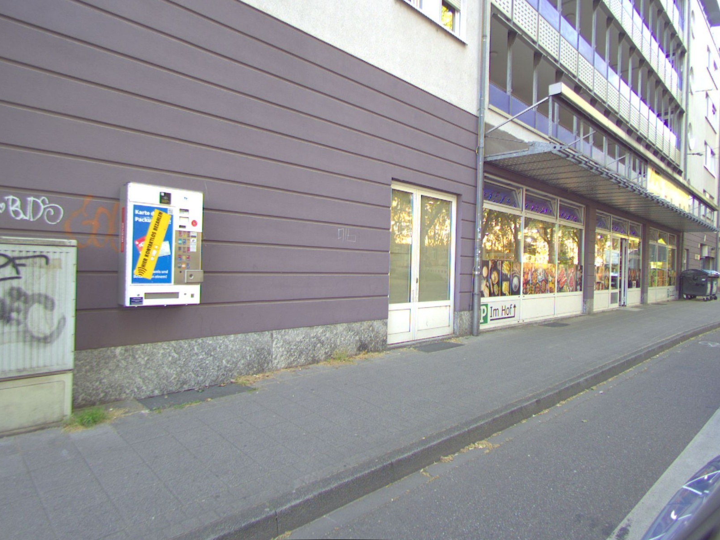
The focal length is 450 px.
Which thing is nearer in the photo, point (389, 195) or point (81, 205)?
point (81, 205)

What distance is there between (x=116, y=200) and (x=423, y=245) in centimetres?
484

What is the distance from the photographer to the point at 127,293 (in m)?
3.74

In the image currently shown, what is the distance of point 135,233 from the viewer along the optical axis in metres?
3.72

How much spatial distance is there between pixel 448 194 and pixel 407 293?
1.93 meters

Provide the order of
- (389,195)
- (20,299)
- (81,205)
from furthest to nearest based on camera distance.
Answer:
(389,195) > (81,205) > (20,299)

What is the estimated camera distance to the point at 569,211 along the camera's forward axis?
12.0 m

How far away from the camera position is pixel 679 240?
72.8 ft

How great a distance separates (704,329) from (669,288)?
10.7m

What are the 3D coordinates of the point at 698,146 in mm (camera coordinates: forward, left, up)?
(23956, -17464, 6159)

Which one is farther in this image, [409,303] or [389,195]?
[409,303]

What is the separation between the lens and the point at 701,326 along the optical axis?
11259mm

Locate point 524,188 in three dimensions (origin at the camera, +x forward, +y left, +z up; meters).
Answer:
(10.10, -3.63, 1.75)

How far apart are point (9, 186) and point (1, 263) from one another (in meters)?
0.66

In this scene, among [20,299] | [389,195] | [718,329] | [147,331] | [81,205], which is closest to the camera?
[20,299]

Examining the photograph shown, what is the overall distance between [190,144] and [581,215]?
11.7m

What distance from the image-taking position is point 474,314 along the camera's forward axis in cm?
834

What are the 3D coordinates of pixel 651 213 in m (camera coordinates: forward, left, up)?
(17.36, -10.93, 2.07)

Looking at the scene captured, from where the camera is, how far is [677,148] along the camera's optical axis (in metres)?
20.9

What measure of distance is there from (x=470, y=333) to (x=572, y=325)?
3380mm

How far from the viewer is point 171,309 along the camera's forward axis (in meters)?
4.22

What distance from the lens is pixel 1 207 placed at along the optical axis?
3232mm
